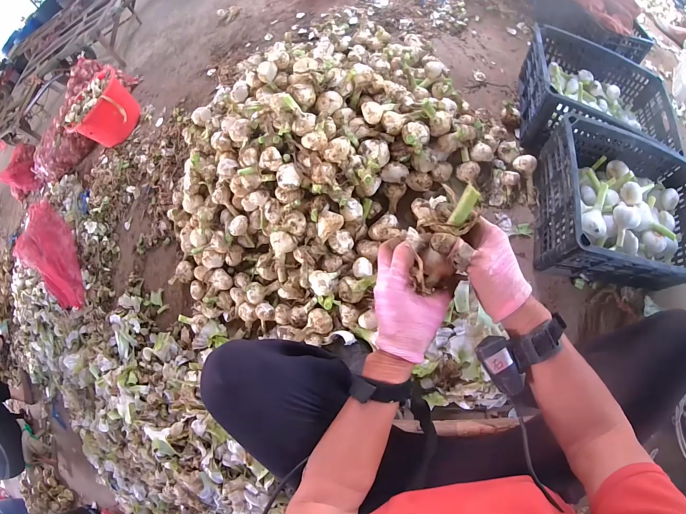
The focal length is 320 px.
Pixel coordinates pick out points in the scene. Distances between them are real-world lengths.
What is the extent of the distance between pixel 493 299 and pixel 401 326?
10.0cm

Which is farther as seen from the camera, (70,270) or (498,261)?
(70,270)

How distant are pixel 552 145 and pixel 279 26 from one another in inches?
40.77

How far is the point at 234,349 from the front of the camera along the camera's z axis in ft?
1.085

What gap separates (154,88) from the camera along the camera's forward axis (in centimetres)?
108.9

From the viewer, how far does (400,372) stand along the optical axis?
0.319 metres

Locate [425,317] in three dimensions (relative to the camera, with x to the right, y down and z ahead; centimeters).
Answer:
(8.4, 6.2, 32.0)

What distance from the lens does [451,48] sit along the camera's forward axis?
2.710 ft

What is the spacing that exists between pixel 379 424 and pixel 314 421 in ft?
0.234

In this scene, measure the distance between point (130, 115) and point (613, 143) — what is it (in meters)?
1.504

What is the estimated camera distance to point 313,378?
37.2cm

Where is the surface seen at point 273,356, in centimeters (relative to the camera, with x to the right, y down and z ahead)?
(-8.1, 11.4, 35.6)

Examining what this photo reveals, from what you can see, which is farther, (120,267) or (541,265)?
(120,267)

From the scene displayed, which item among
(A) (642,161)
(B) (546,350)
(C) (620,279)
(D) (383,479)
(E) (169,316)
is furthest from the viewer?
(E) (169,316)

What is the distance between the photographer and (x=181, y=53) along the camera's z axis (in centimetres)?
112.7

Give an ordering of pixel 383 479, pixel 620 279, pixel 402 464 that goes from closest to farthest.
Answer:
pixel 383 479, pixel 402 464, pixel 620 279

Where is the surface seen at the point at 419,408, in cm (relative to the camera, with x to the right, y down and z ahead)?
(11.0, 22.0, 42.1)

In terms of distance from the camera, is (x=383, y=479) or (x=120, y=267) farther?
(x=120, y=267)

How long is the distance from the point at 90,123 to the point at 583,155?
4.949ft

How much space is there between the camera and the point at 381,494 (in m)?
0.303

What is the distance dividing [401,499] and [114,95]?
4.456ft

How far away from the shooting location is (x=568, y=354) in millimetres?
260

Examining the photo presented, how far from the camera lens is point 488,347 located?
0.298 metres
